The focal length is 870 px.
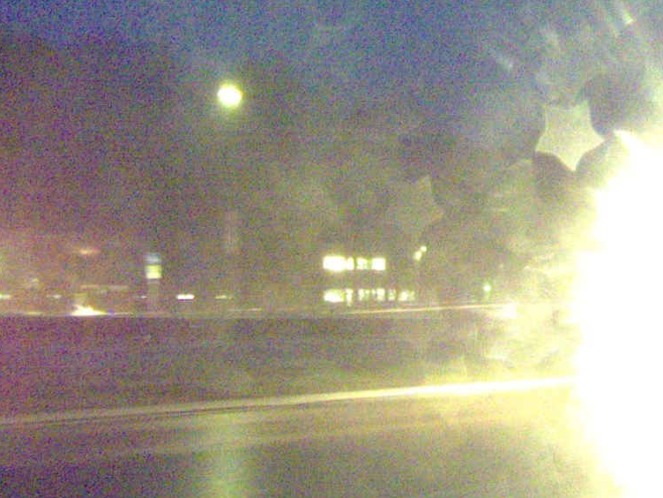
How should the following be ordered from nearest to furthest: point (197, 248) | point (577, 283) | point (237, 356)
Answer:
point (237, 356), point (197, 248), point (577, 283)

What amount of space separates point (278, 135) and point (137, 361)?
44.7 m

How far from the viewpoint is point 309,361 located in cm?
1369

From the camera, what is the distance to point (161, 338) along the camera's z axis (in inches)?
609

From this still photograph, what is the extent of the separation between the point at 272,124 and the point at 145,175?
29.1 feet

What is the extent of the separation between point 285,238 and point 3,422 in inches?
1706

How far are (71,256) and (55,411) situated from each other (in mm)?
34518

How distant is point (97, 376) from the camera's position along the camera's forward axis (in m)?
11.6

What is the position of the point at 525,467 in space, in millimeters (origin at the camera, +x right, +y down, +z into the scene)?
(1706, 1834, 7509)

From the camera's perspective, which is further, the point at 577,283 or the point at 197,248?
the point at 577,283

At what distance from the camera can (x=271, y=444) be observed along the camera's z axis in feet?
27.1

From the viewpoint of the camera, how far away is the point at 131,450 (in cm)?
815

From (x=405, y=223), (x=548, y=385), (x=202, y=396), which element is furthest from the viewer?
(x=405, y=223)

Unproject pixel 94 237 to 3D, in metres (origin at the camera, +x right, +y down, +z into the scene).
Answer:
(-12.46, -0.55, 45.99)

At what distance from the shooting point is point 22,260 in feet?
137

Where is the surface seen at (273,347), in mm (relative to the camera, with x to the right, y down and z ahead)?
(-987, 1625, 14894)

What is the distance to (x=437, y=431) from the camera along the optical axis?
9.35 meters

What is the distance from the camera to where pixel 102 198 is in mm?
46355

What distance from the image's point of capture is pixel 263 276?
51865 millimetres

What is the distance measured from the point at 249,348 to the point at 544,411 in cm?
498

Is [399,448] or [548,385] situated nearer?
[399,448]

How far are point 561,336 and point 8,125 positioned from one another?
3239cm

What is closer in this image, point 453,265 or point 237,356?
point 237,356
